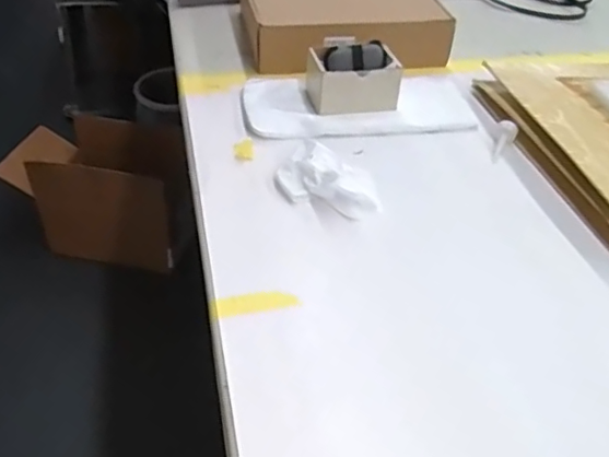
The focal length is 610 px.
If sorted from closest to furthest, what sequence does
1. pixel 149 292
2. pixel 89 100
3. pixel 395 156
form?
pixel 395 156
pixel 149 292
pixel 89 100

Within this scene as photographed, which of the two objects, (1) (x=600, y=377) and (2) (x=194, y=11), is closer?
(1) (x=600, y=377)

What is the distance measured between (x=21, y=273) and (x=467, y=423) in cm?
134.8

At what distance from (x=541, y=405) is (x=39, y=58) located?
211.7cm

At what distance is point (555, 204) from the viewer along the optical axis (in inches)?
29.76

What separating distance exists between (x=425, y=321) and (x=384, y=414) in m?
0.110

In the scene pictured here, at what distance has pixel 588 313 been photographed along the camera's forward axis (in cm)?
64.4

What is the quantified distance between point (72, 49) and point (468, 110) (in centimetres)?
175.8

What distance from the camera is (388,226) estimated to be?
2.345ft

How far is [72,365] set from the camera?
145.8 centimetres

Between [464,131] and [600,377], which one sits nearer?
[600,377]

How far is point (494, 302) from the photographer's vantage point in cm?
66.8

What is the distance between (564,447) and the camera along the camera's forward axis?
0.581 m

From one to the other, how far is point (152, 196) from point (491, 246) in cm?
102.7

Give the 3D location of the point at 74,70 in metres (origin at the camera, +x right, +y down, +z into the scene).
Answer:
(-0.838, -0.578, 2.265)

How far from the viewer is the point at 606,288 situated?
2.173 feet

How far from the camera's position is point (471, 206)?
756mm

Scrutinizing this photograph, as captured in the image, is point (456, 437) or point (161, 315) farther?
point (161, 315)

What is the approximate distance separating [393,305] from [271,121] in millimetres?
312

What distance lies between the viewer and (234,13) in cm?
113.7

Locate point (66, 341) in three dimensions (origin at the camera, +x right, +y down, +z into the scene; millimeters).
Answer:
(-575, 273, 1497)

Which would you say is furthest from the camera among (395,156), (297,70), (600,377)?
(297,70)

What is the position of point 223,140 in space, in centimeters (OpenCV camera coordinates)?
(-10.8, -11.7, 82.0)
